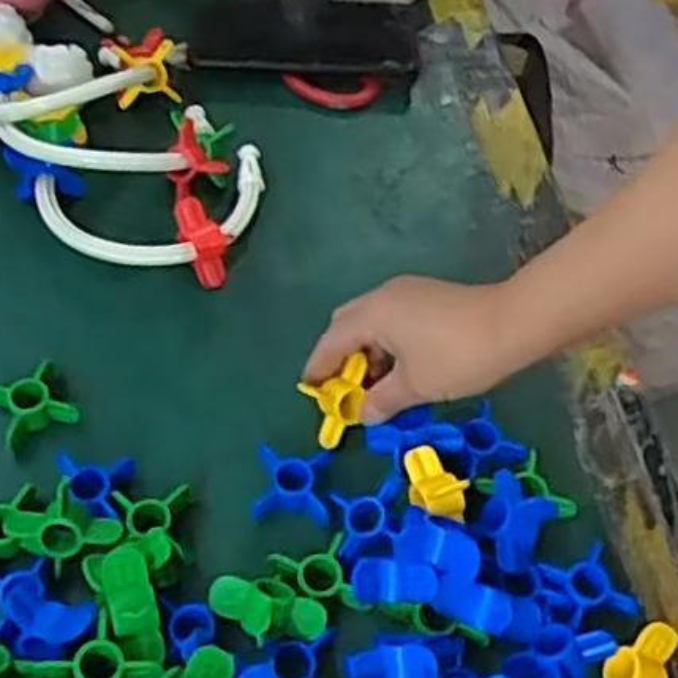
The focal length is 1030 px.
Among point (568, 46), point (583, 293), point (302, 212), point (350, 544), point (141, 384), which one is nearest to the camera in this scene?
point (583, 293)

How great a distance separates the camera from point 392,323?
1.686 ft

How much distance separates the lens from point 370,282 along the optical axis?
2.157 feet

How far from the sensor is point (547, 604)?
1.675 ft

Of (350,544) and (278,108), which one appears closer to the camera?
(350,544)

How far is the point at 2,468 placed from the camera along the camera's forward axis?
0.55m

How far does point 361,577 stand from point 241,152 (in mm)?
288

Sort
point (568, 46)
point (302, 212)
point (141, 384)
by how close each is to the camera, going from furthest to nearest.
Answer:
1. point (568, 46)
2. point (302, 212)
3. point (141, 384)

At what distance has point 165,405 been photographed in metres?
0.59

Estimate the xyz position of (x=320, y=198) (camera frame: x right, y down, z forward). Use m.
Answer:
(-0.012, -0.091, 0.668)

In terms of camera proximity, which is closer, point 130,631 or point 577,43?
point 130,631

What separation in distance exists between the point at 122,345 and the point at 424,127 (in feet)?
0.87

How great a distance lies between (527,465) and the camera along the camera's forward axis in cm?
55.2

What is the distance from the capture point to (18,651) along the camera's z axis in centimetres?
47.4

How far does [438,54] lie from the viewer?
75.9 cm

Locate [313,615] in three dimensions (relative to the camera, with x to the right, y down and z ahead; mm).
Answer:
(-12, 132, 492)

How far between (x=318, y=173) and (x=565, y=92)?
23.91 inches

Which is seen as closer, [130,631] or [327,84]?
[130,631]

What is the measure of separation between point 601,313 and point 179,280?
262 mm

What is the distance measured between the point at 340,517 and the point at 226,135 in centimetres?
25.8

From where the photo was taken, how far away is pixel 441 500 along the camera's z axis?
0.52m

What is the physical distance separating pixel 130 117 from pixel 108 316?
149mm

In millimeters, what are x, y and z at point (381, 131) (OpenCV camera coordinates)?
(29, -143, 711)
